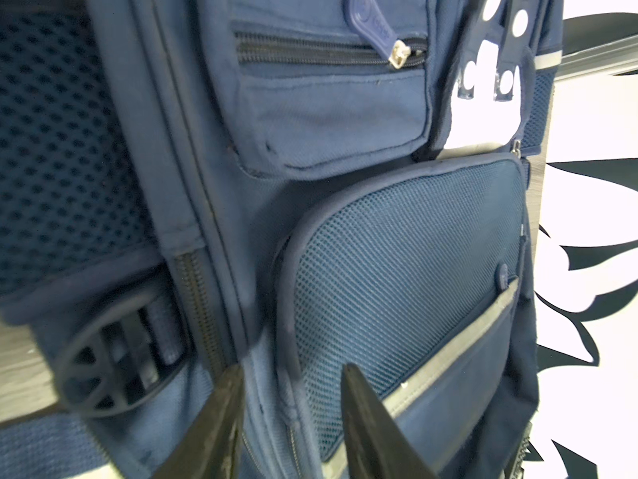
- To group a napkin with the backpack @ x=205, y=193, which side of the photo, left or right, should it be placed on?
- Left
- Which of the image's two halves, left or right, should you print if you want the part of the backpack @ x=205, y=193 in the print?
- Left
